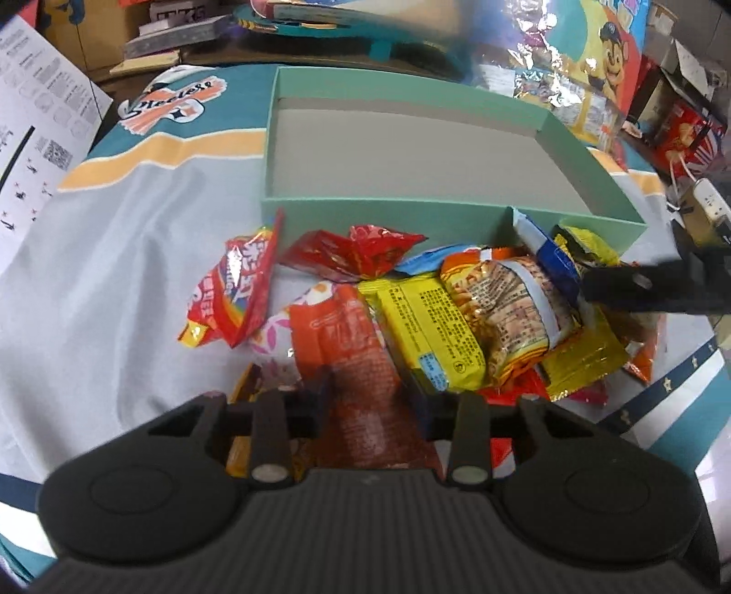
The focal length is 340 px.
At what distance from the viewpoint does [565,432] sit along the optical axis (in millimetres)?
76

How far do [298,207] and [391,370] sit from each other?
0.352 feet

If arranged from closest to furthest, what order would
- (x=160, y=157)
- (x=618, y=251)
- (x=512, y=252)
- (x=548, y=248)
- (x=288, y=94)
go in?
(x=548, y=248), (x=512, y=252), (x=160, y=157), (x=618, y=251), (x=288, y=94)

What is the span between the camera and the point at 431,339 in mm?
193

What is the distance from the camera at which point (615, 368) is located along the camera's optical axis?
18.6 centimetres

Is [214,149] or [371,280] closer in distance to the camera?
[371,280]

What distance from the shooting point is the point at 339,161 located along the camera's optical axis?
304 millimetres

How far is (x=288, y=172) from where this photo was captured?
0.284m

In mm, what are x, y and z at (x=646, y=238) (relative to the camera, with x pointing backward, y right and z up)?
(-364, 397, 80)

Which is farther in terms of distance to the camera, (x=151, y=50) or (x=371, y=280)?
(x=151, y=50)

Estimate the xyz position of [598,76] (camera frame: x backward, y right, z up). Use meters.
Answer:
(-0.388, 0.389, 0.368)

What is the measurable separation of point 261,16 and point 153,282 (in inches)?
19.15

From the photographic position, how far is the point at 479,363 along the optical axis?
0.629 ft

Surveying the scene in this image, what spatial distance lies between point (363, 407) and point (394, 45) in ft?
1.965

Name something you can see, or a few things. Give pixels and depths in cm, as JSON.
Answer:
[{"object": "yellow packet", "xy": [424, 324], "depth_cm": 19.8}, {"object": "long orange packet", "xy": [352, 352], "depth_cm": 16.5}, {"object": "green box", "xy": [411, 208], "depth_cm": 20.9}, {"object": "cloth-covered desk", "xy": [114, 255], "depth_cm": 20.2}]

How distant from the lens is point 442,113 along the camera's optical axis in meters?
0.388

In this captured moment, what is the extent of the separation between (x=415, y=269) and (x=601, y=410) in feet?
0.586

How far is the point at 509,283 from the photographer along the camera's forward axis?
194 millimetres
